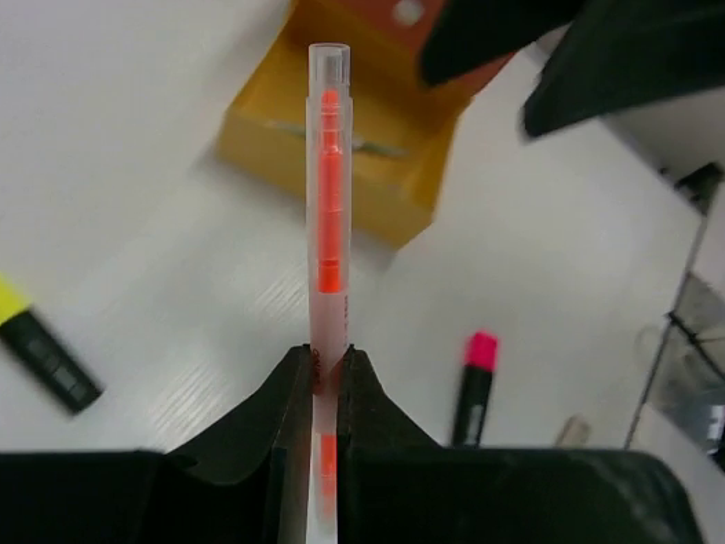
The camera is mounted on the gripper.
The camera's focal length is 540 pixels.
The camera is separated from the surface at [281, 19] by 54.8cm.
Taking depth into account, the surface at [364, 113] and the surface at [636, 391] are 38.9cm apart.
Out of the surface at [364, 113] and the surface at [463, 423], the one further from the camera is the surface at [364, 113].
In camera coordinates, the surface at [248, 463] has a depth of 7.2cm.
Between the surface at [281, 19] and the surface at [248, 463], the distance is 55.6cm.
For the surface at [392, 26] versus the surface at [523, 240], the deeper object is the surface at [523, 240].
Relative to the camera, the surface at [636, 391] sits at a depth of 54.2cm.
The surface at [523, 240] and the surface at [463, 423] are 21.6cm apart.
